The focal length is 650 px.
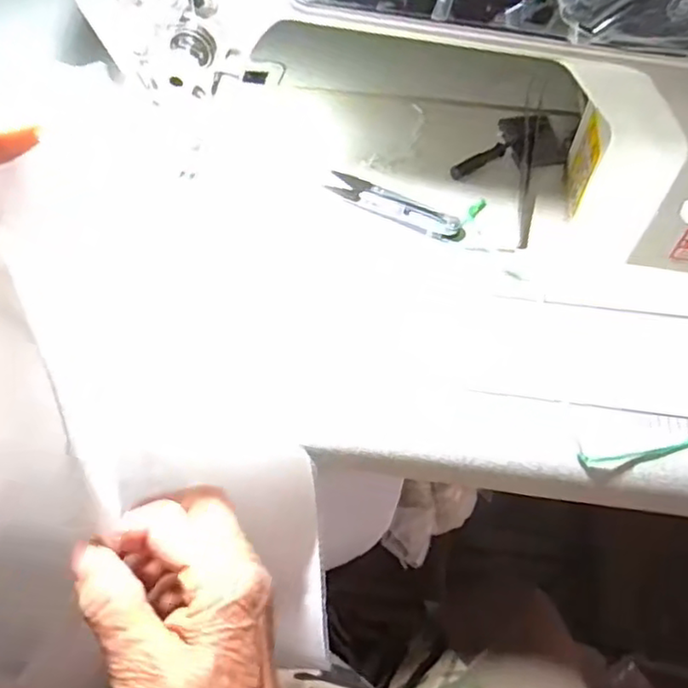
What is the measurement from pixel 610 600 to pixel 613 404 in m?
0.679

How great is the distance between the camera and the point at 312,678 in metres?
0.465

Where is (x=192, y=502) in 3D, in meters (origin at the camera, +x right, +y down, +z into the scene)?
(-0.066, 0.069, 0.285)

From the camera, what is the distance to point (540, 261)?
1.330 feet

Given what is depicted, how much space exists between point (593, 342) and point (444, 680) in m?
0.288

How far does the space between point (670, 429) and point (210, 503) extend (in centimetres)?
24.1

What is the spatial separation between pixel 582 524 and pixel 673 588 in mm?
152

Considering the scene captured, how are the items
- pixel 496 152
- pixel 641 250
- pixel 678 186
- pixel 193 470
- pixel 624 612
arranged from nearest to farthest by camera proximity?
pixel 193 470, pixel 678 186, pixel 641 250, pixel 496 152, pixel 624 612

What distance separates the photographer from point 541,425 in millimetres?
349

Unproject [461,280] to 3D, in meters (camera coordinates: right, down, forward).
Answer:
(0.071, -0.038, 0.395)

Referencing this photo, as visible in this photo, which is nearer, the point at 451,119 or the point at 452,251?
the point at 452,251

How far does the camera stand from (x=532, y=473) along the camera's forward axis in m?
0.348

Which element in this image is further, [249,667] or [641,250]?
[641,250]

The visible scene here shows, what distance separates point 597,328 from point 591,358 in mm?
23

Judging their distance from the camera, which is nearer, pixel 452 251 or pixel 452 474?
pixel 452 474

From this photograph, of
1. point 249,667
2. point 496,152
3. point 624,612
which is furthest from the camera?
point 624,612

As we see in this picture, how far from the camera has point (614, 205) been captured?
384mm

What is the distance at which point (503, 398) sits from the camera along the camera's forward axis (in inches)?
14.04

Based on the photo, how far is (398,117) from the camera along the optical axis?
1.576 feet

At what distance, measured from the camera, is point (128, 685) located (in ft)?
0.760

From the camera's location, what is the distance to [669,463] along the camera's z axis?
1.115ft

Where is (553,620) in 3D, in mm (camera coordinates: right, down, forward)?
(174, 229, 540)

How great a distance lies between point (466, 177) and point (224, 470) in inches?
10.11
